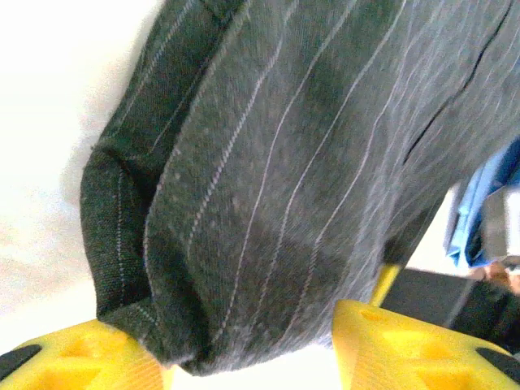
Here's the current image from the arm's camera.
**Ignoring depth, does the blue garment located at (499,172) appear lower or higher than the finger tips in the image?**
higher

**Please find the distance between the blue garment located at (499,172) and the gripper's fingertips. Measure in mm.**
304 mm

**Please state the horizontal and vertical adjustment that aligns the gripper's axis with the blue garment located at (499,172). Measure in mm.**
right 223 mm, down 35 mm

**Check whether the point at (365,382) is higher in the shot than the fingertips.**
no

